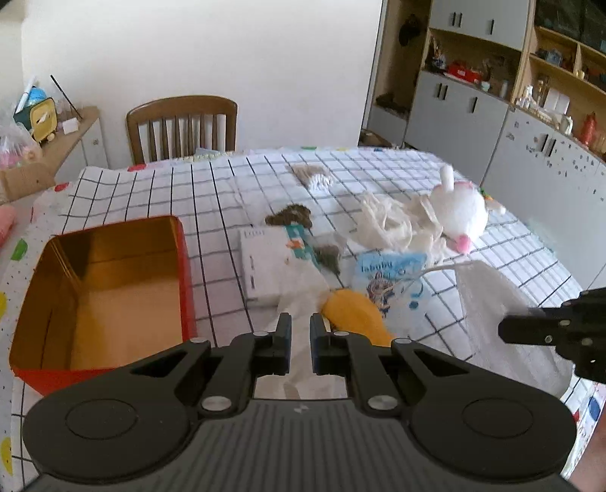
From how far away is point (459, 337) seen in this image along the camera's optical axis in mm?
278

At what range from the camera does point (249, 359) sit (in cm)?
8.3

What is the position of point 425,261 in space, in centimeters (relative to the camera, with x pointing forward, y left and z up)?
(31.1, -14.8, -1.1)

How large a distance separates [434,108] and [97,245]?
8.755 feet

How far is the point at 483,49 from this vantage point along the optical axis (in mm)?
1611

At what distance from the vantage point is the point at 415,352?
0.085 metres

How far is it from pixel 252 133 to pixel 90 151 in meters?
0.719

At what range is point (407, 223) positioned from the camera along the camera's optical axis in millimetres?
385

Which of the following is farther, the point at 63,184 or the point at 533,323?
the point at 63,184

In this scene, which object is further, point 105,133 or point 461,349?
point 105,133

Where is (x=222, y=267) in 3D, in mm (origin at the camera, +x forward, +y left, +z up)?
(327, 91, -19)

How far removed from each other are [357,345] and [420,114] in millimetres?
2794

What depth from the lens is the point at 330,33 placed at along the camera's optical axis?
99.3 centimetres

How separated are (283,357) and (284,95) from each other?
1.289m

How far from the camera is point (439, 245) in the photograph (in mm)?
378

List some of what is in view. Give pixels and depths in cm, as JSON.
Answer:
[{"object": "open red tin", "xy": [114, 291], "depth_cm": 28.3}]

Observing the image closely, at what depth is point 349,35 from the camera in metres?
1.027

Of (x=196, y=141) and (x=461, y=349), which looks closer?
(x=461, y=349)
